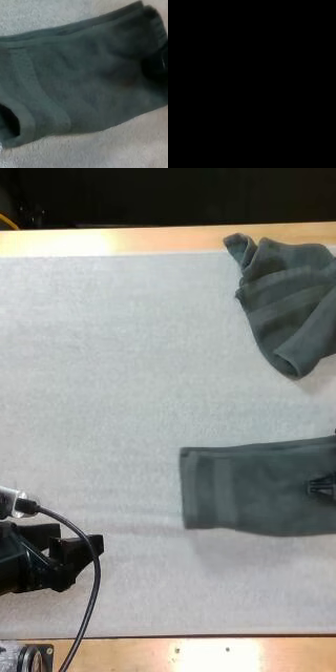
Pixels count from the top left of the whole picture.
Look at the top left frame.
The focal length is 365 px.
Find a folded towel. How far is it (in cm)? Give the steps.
Pixel: (77, 93)
Endpoints: (62, 25), (85, 133)
Size in pixels = sqrt((85 - 62)^2 + (133 - 25)^2) = 110 px
True size: about 15.0 cm
Depth = focal length * true size / size in pixels = 365 * 15.0 / 110 = 49.8 cm
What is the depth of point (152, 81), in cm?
55.0
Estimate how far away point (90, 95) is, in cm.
48.0
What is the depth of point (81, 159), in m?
0.444
